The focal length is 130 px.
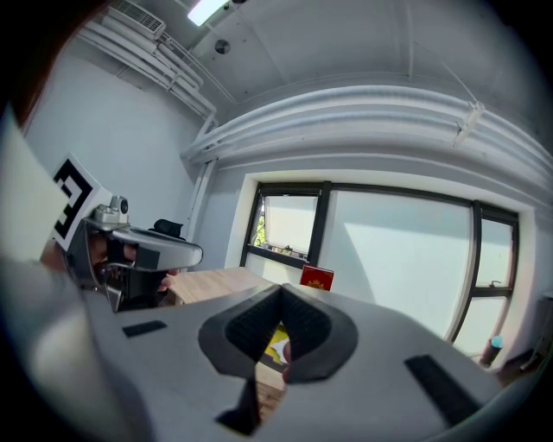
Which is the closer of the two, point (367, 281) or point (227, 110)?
point (367, 281)

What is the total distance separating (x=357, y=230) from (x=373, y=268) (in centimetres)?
39.9

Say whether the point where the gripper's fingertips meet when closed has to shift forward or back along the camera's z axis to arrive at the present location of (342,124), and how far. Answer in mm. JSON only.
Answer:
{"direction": "forward", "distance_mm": 639}

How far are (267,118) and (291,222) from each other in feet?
3.83

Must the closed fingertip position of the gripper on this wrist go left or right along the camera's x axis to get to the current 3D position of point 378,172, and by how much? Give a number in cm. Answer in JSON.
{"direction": "right", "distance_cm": 78.1}

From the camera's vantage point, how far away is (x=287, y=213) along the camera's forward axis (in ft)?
5.56

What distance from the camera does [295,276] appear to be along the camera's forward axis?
4.446 feet

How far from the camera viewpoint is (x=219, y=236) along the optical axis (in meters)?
1.55

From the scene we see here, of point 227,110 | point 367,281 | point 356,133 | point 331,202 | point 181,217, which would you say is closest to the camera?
point 356,133

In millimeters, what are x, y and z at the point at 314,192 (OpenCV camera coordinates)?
(373, -297, 1370)

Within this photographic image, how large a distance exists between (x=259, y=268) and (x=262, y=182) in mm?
1160

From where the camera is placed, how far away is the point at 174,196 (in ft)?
5.41

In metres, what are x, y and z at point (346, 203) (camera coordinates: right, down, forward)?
(0.685, -0.164, 1.237)

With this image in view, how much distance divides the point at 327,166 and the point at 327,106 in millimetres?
495

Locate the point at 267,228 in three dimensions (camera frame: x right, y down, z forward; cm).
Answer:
(-17.5, 12.8, 183.1)

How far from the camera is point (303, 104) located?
67.6cm

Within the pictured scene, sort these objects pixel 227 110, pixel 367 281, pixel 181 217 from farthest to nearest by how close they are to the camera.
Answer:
pixel 227 110 > pixel 181 217 > pixel 367 281

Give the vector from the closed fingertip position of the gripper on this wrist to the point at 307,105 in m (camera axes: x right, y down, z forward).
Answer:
(0.184, -0.792, 0.569)

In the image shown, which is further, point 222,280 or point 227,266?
point 227,266

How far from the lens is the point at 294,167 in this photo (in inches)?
48.12

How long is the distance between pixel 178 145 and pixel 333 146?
2179mm

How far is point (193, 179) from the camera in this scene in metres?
1.88

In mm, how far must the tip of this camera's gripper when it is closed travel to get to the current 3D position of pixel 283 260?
1353

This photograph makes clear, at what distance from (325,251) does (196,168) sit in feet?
7.56

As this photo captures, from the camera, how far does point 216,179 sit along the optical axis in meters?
1.91

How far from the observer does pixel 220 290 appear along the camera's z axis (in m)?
0.71

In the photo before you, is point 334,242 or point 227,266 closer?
point 334,242
